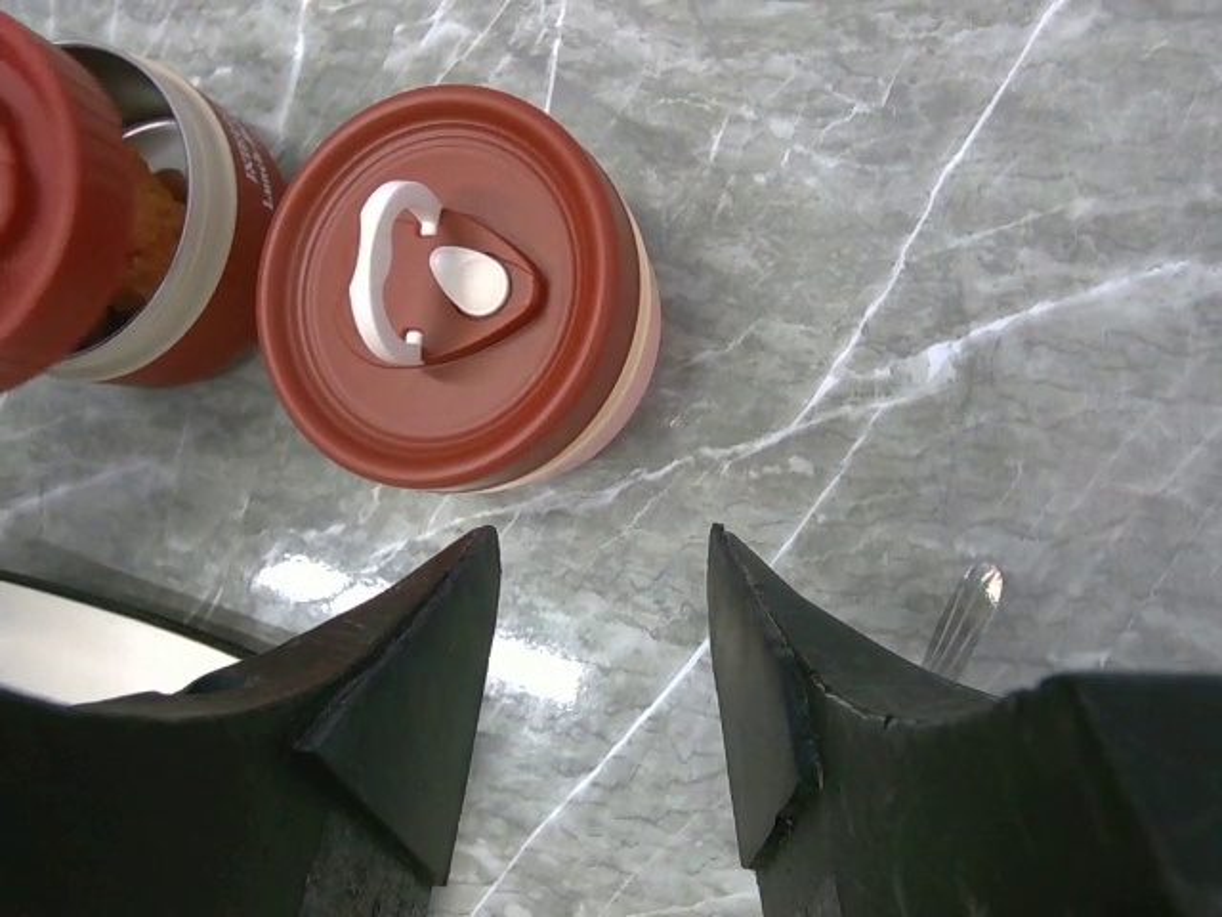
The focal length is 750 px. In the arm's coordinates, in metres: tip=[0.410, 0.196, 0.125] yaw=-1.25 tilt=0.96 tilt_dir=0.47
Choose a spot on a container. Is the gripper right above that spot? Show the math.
Container: at (52, 163)
Spot straight below the gripper: (682, 530)
Gap right in the image ~ -0.156 m
Gap up in the image ~ 0.099 m
Image right, in the arm's axes = (cos(yaw), sin(yaw)) = (cos(-1.25), sin(-1.25)) = (0.315, -0.949)
Image up, in the arm's axes = (-sin(yaw), cos(yaw)) = (0.949, 0.315)
Move = gap right * image right + gap up * image up = -0.156 * (0.315, -0.949) + 0.099 * (0.949, 0.315) = (0.045, 0.179) m
Goal = tip + move = (0.410, 0.196) + (0.045, 0.179) = (0.455, 0.375) m
Distance to move = sqrt(0.045**2 + 0.179**2) = 0.185 m
Lined up (within 0.02 m)? 0.185 >= 0.02, so no
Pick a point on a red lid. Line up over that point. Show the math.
Red lid: at (510, 381)
Spot straight below the gripper: (682, 530)
Gap right in the image ~ -0.038 m
Gap up in the image ~ 0.042 m
Image right, in the arm's axes = (cos(yaw), sin(yaw)) = (cos(-1.25), sin(-1.25)) = (0.315, -0.949)
Image up, in the arm's axes = (-sin(yaw), cos(yaw)) = (0.949, 0.315)
Move = gap right * image right + gap up * image up = -0.038 * (0.315, -0.949) + 0.042 * (0.949, 0.315) = (0.028, 0.049) m
Goal = tip + move = (0.410, 0.196) + (0.028, 0.049) = (0.438, 0.245) m
Distance to move = sqrt(0.028**2 + 0.049**2) = 0.056 m
Lined up before moving (within 0.02 m)? 0.056 >= 0.02, so no
